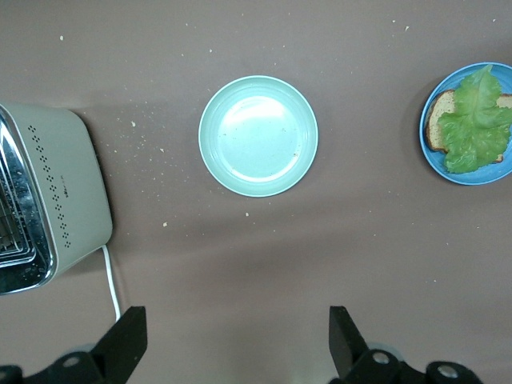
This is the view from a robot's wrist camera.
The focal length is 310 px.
For a robot that picked up the blue plate near (x=258, y=130), which way would it carry it to reach the toaster, left or right in the frame?
left
On screen, must the blue plate near (x=258, y=130) move down or up to reach the toaster?
down
